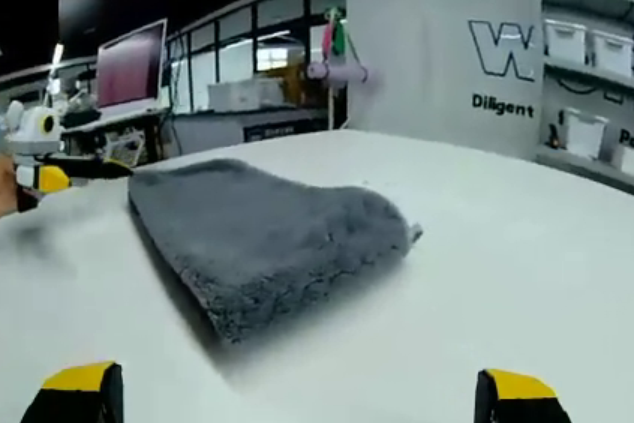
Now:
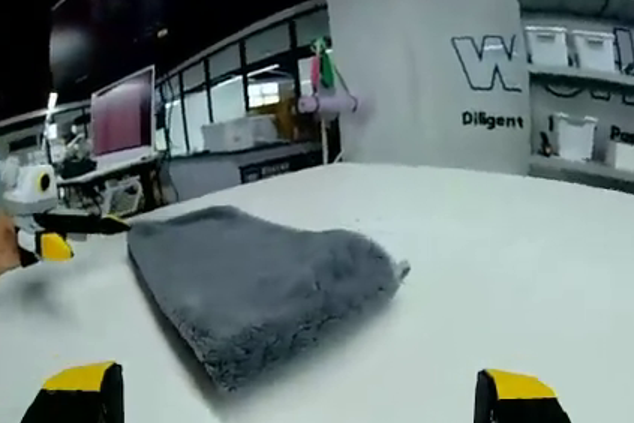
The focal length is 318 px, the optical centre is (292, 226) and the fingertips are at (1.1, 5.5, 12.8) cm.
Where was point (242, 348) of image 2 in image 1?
[250, 298]
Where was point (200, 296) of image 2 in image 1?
[204, 244]
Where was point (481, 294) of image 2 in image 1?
[491, 268]
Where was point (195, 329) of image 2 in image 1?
[199, 275]
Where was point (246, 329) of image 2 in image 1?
[256, 278]
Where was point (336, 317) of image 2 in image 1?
[348, 273]
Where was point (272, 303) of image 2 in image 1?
[282, 254]
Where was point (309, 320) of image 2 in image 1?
[322, 272]
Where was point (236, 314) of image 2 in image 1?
[244, 263]
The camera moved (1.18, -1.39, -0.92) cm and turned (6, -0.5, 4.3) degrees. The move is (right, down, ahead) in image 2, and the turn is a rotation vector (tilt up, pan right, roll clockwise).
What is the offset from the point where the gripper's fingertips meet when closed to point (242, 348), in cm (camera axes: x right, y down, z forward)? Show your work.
Match in image 1: (250, 298)
Lens distortion: too large to triangulate
Depth ~ 17.3 cm
Right of the camera ~ -2.9 cm
Down from the camera ~ 7.1 cm
Offset = (right, down, depth) - fingertips = (-2.9, 7.1, 17.3) - (1.1, 5.5, 12.8) = (-4.0, 1.6, 4.5) cm
Between the fingers? no
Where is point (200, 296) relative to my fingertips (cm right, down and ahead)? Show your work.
Match in image 1: (204, 244)
Lens distortion: too large to triangulate
Depth ~ 24.0 cm
Right of the camera ~ -7.3 cm
Down from the camera ~ 5.5 cm
Offset = (right, down, depth) - fingertips = (-7.3, 5.5, 24.0) - (1.1, 5.5, 12.8) = (-8.4, 0.0, 11.2) cm
Between the fingers? no
